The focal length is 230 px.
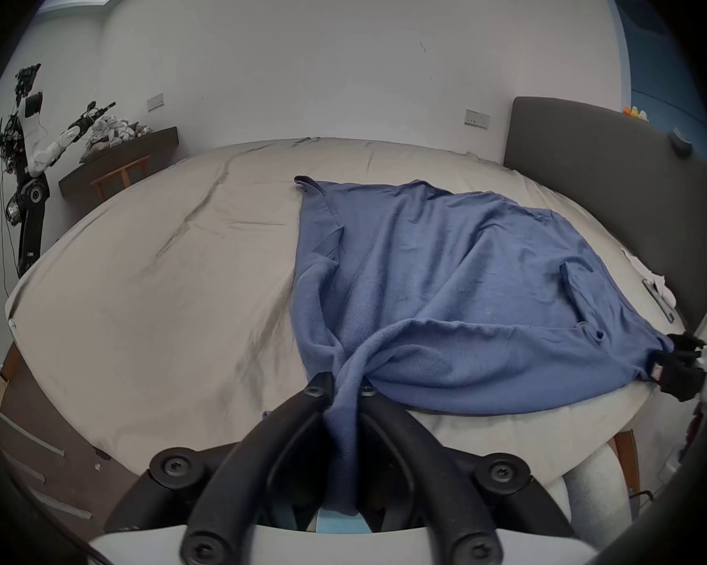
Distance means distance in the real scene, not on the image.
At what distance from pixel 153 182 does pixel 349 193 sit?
798 mm

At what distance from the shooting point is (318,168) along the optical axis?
56.7cm

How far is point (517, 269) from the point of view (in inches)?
9.49

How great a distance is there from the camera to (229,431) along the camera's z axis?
0.115 meters

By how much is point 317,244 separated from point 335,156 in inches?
24.31

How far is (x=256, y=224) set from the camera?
30.5 centimetres

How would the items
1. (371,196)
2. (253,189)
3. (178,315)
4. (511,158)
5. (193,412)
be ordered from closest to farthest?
(193,412)
(178,315)
(371,196)
(253,189)
(511,158)

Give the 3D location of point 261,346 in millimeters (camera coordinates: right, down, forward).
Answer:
(-70, 50, 162)

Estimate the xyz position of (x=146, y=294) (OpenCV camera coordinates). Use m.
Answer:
(-0.235, 0.017, 0.188)

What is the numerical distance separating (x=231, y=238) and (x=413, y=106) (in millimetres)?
1354

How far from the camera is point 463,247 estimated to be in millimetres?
257

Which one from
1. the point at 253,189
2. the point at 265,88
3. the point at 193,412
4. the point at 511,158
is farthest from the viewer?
the point at 511,158

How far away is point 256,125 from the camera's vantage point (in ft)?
3.592

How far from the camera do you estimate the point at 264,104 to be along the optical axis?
1.011 metres

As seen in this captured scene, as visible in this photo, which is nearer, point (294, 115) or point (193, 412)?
point (193, 412)

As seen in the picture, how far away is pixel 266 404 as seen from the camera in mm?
134

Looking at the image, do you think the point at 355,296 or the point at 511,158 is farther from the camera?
the point at 511,158

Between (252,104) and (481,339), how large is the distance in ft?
5.143

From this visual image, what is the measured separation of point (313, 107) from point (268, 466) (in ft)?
4.862

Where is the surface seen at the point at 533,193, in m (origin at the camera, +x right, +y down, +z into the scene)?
(0.665, -0.319, 0.627)

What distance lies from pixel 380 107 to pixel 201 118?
115.1cm

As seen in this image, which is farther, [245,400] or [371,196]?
[371,196]

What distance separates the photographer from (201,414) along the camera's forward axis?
0.119 m
